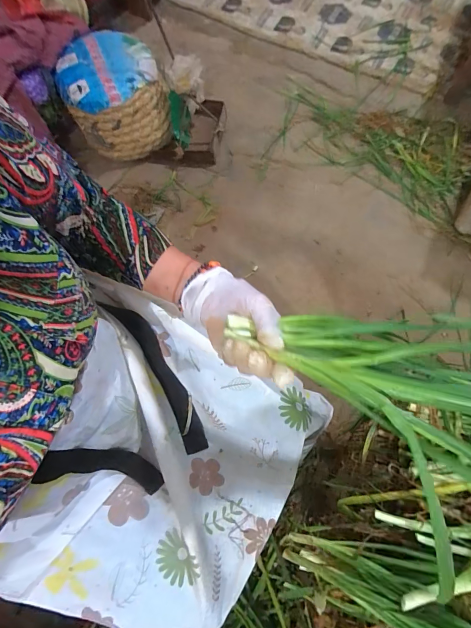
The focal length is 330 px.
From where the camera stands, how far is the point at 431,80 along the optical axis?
4.230 feet

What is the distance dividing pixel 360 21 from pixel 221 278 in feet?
5.663

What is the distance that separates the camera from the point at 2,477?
224 mm

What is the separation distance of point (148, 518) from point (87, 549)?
0.077 metres

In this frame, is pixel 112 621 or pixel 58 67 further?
pixel 58 67

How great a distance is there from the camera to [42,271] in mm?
218

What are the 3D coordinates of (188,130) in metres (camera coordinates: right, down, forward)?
(-0.164, -0.637, 1.159)

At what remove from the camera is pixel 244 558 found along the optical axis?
0.466m

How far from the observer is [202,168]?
117.0 cm

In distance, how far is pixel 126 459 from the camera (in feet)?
1.396

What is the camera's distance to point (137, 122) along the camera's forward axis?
107.2cm

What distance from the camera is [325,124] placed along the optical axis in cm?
125.4

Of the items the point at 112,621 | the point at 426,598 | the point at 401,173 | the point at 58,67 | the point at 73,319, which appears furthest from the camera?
the point at 401,173

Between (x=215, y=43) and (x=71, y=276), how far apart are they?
174.8 cm

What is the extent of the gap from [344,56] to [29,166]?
158.9 cm

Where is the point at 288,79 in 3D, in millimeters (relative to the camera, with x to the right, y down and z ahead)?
(217, -964, 1373)

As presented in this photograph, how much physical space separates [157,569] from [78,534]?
109 mm

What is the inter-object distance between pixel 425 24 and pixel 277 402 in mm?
1838

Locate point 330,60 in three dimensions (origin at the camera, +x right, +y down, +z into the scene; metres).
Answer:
(0.382, -1.017, 1.343)

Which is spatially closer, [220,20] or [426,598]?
[426,598]

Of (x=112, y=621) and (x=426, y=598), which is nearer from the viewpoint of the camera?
(x=426, y=598)

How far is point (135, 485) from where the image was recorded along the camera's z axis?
45.3 cm

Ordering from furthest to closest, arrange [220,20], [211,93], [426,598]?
[220,20]
[211,93]
[426,598]
